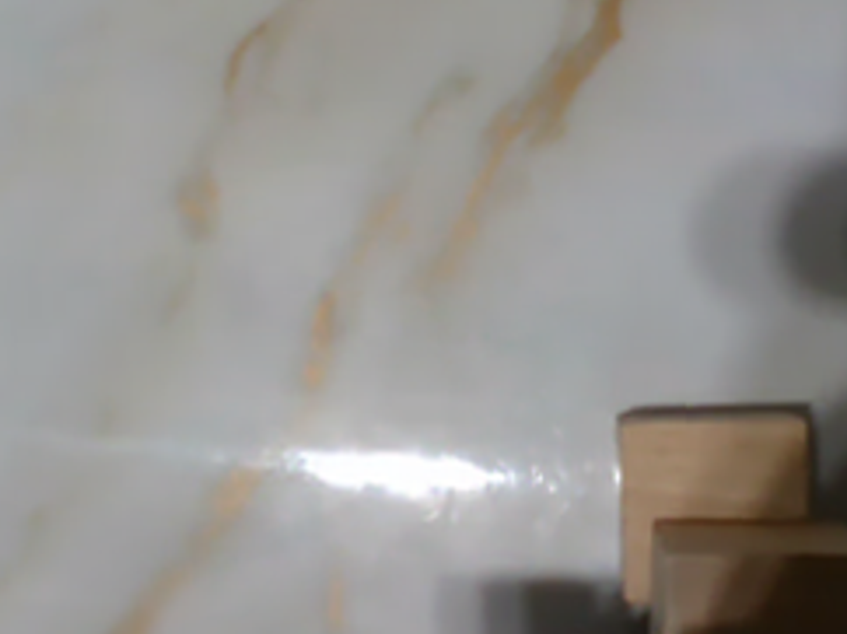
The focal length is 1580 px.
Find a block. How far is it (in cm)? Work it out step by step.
Position in the image: (715, 464)
Endpoints: (621, 506), (806, 506)
Size in pixels = 806 − 621 = 185 px
Actual size ≈ 3.0 cm
Distance from the camera = focal length × actual size ÷ size in pixels = 1580 × 3.0 ÷ 185 = 25.6 cm
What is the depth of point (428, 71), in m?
0.285
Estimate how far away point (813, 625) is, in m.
0.200
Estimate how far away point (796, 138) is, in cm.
28.1
